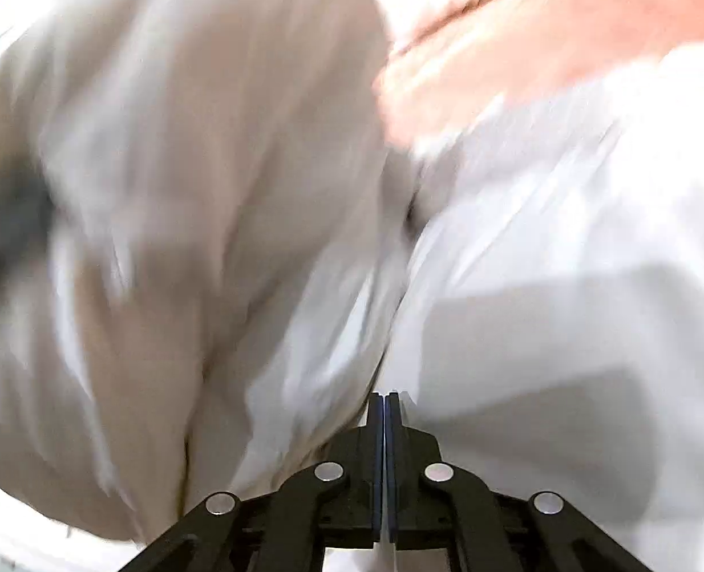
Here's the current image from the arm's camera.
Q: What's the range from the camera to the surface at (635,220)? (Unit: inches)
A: Close to 4.3 inches.
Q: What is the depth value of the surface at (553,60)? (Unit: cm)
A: The surface at (553,60) sits about 23.6 centimetres away.
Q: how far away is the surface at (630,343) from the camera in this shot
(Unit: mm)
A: Roughly 92 millimetres from the viewpoint.
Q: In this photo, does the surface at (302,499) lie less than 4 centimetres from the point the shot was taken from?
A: no
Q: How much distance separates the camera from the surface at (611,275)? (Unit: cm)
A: Approximately 11.0 centimetres.
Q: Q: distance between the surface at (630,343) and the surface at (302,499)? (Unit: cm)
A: ~11.5 centimetres
